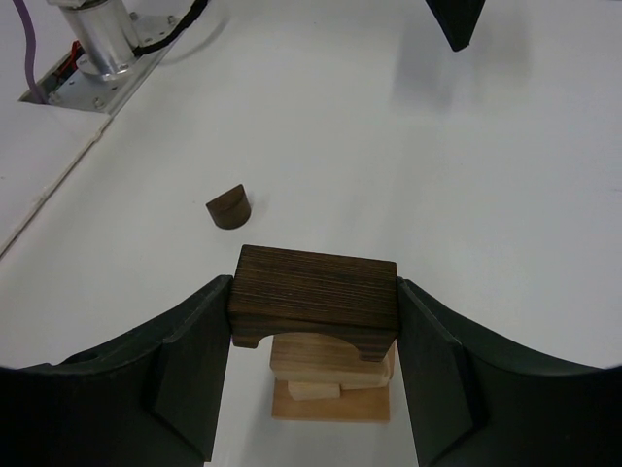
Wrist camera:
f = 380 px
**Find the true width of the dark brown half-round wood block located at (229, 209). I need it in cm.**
around 3.2 cm

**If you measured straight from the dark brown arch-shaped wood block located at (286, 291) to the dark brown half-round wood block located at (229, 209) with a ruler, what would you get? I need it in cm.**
around 19.5 cm

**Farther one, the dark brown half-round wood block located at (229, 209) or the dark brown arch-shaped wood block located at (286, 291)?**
the dark brown half-round wood block

